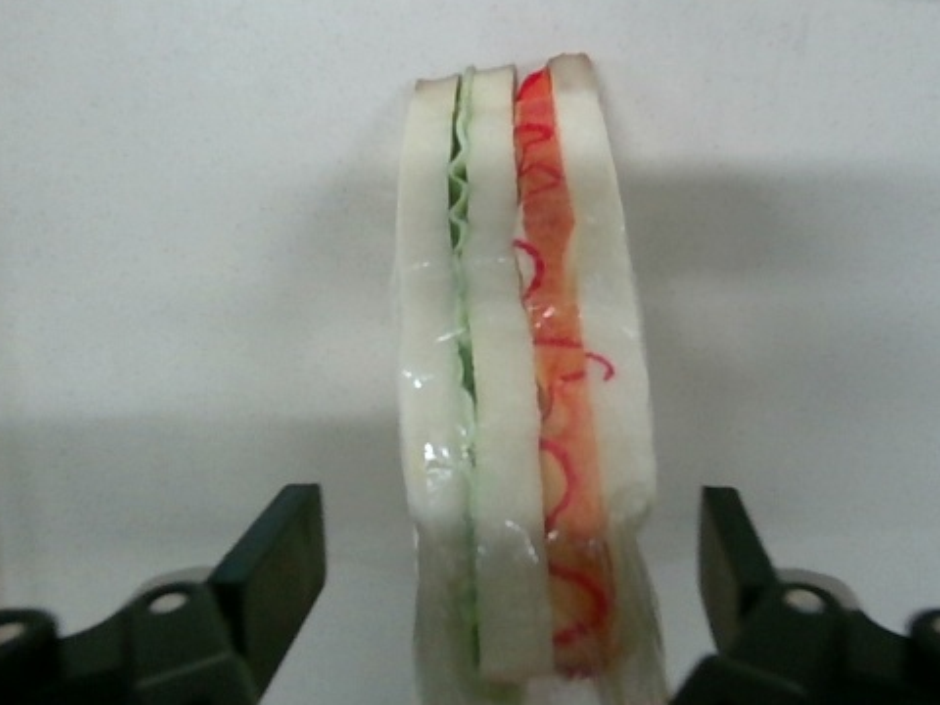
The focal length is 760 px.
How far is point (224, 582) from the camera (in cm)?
11.6
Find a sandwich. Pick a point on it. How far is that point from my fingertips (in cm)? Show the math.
Where the fingertips would meet: pixel (516, 508), depth ≈ 16.3 cm
Sandwich: pixel (519, 451), depth ≈ 14.0 cm
Ahead = object depth − fingertip depth = 14.0 − 16.3 = -2.3 cm
Right of the fingertips ≈ 0.2 cm
Down from the fingertips ≈ -1.8 cm
Straight-line distance = √(ahead² + right² + down²) = √((-2.3)² + 0.2² + (-1.8)²) = 2.9 cm
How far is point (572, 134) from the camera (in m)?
0.18
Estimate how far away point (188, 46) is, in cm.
19.2
